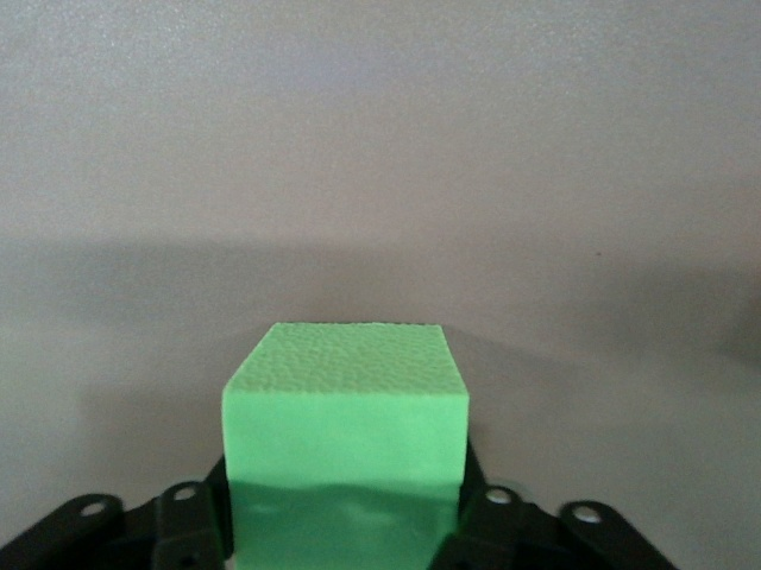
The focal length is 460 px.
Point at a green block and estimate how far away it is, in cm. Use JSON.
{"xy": [345, 416], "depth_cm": 11.7}
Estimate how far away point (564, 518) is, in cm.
10.8
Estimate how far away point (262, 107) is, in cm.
15.1
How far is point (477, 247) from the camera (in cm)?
16.1
